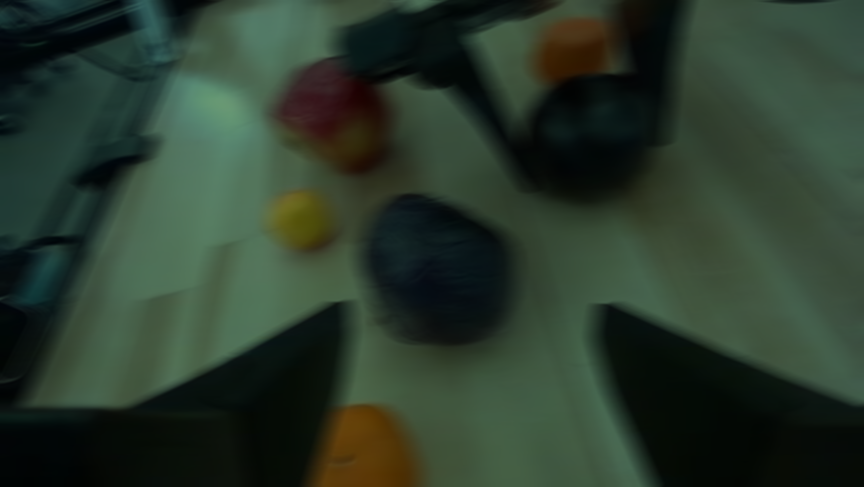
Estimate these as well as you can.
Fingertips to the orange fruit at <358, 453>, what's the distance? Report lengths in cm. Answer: 7
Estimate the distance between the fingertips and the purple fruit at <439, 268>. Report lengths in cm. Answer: 4
